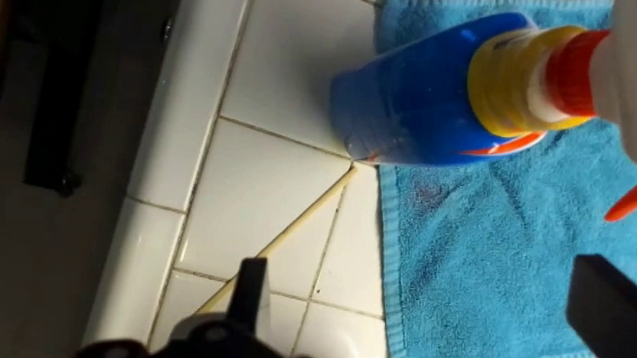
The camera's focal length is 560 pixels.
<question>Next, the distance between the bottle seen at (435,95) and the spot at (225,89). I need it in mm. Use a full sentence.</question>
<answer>Measured point to point, the bottle seen at (435,95) and the spot at (225,89) are 166 mm apart.</answer>
